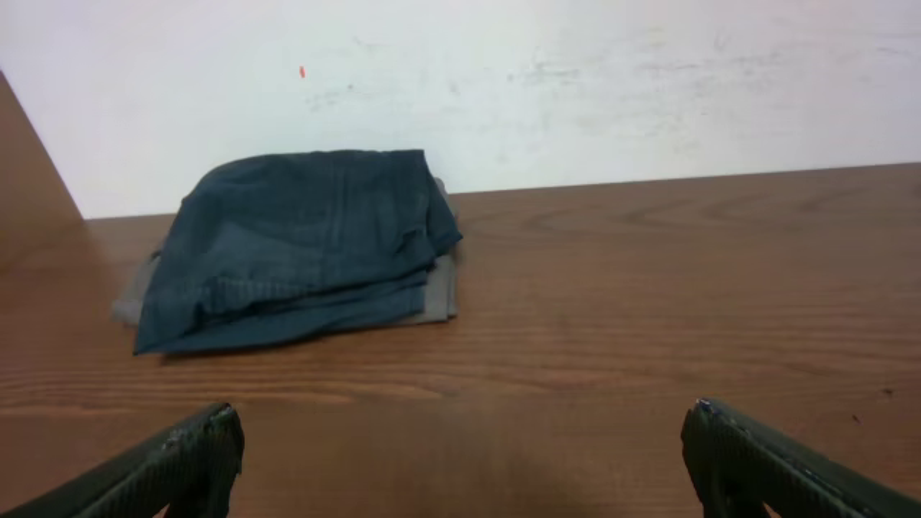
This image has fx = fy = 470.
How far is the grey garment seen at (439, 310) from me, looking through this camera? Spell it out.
Thirty-eight centimetres.
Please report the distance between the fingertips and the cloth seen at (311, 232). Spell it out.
Thirty-seven centimetres.
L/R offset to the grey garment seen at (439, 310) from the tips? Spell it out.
Two centimetres to the left.
